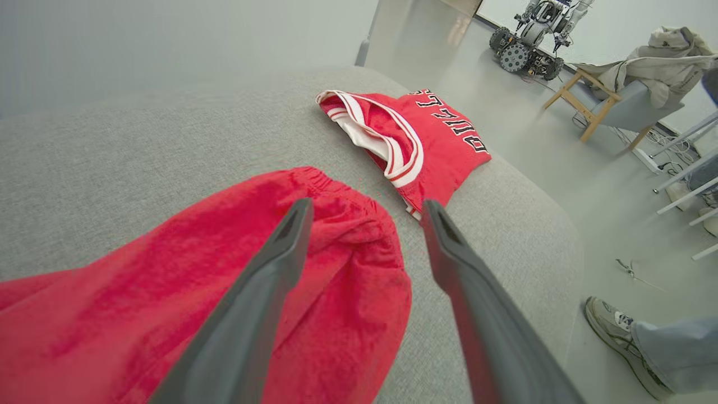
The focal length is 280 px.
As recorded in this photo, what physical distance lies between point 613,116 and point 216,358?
8.882 ft

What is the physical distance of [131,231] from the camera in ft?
0.59

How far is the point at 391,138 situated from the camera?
293 mm

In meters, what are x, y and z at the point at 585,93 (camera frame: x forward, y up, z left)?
(2.045, 0.759, -1.747)

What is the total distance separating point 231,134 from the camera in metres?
0.28

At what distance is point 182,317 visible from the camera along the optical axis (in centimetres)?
14.5

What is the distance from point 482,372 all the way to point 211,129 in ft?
0.98

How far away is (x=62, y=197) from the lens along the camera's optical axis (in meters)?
0.18

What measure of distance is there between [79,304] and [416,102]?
1.303 feet

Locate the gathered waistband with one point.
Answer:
[320,180]

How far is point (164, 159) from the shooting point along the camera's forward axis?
230 mm

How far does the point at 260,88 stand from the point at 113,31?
346 mm

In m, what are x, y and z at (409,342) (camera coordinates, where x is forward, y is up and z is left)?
(0.198, -0.109, -0.037)

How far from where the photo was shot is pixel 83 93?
19.02 inches

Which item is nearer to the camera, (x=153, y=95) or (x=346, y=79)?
(x=153, y=95)

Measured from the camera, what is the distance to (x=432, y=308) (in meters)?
0.22

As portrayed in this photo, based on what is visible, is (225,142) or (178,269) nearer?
(178,269)

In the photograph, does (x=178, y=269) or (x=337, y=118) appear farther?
(x=337, y=118)
